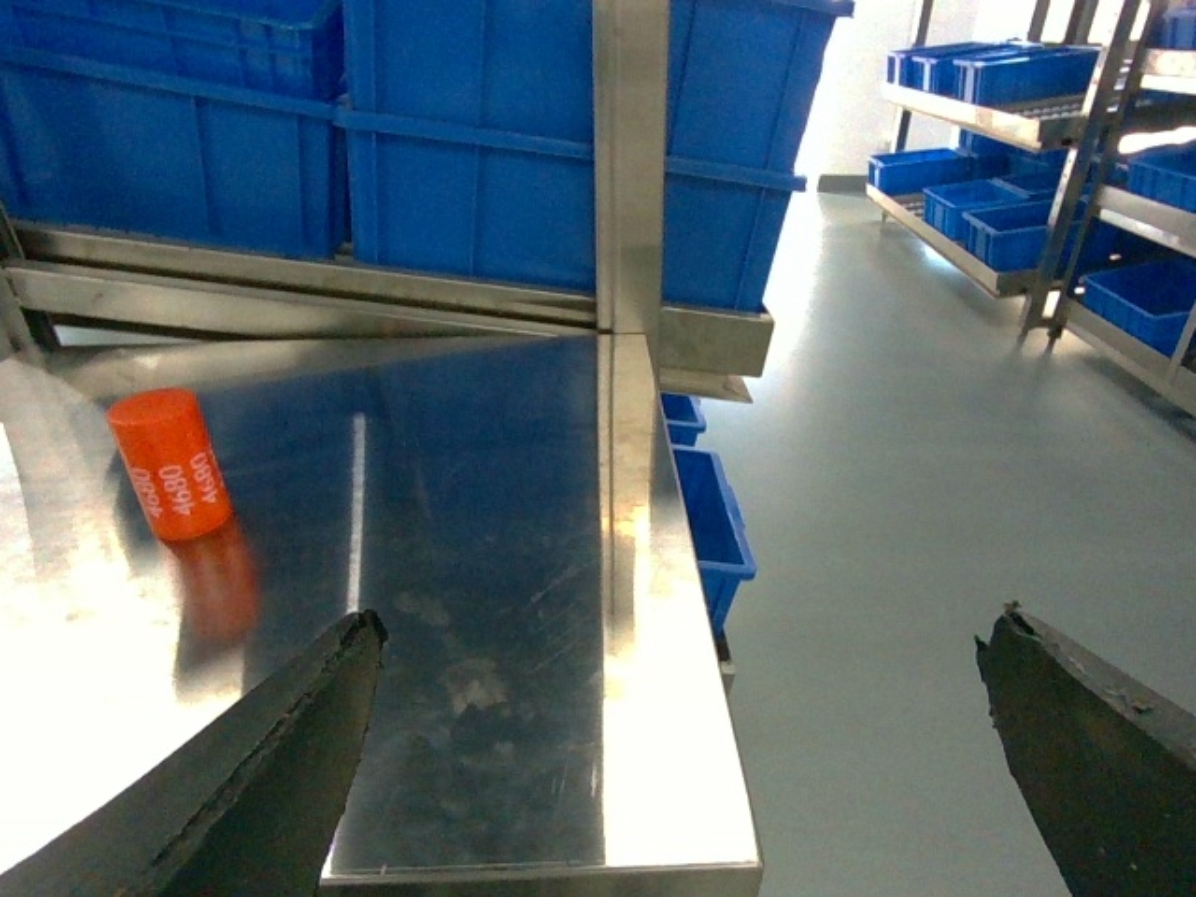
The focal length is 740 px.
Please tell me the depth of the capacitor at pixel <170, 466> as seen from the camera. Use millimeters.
437 mm from the camera.
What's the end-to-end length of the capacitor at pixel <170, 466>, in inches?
It comes to about 3.7 in.
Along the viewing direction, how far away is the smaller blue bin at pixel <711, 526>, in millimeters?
It's roughly 1260 mm from the lens.
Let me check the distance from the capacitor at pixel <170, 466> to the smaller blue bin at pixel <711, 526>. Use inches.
That's roughly 36.8 in.
